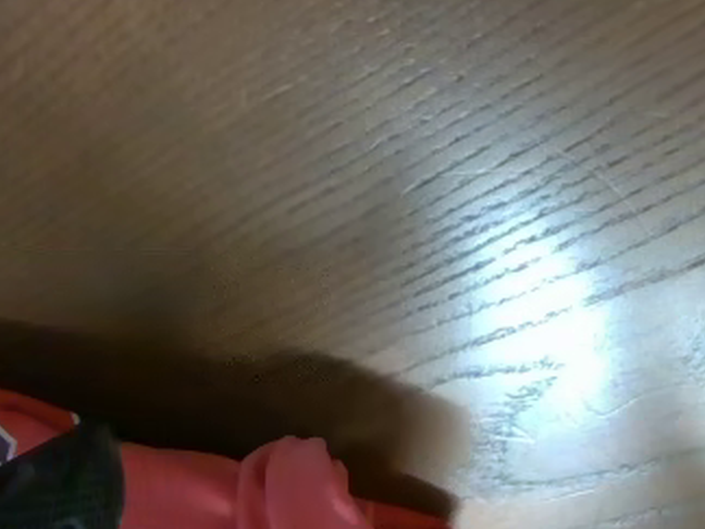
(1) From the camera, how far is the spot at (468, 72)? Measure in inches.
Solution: Roughly 7.3 inches from the viewpoint.
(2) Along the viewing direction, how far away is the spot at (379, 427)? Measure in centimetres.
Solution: Close to 25.2 centimetres.
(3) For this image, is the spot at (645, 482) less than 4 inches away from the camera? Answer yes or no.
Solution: no
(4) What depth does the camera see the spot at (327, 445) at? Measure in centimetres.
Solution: About 26.1 centimetres.
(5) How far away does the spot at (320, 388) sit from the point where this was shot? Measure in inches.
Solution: I'd estimate 9.8 inches.
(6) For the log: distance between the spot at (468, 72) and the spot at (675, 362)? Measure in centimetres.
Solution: Approximately 11.3 centimetres.
